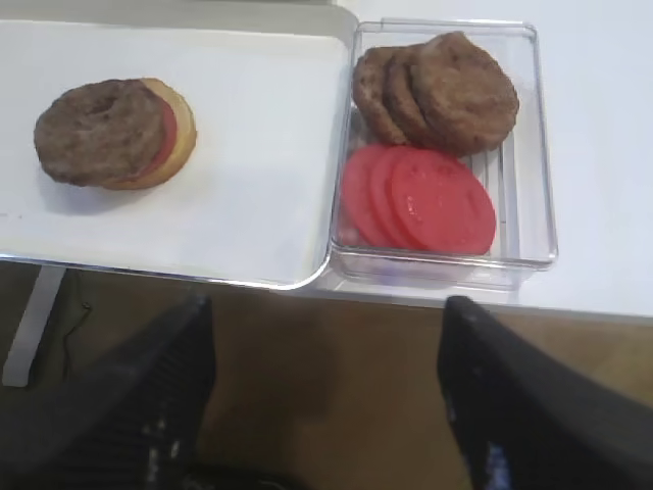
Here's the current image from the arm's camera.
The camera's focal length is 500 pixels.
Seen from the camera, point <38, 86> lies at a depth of 42.9 cm.
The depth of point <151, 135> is 35.3 cm.
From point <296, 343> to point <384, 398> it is 23.1 cm.
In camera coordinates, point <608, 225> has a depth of 34.8 cm.
